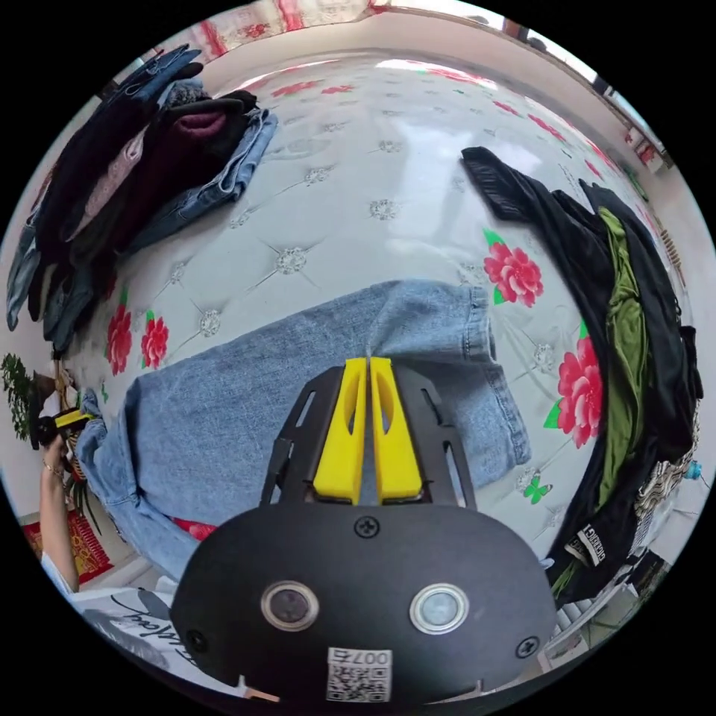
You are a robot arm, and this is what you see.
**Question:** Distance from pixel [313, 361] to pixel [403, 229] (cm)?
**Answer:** 15.6

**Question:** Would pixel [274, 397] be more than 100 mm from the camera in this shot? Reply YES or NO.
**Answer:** YES

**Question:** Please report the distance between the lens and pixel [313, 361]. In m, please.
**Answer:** 0.179

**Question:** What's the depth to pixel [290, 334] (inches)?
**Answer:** 7.2

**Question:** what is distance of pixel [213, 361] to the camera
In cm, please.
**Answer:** 19.1

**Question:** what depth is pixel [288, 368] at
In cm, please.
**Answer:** 18.2

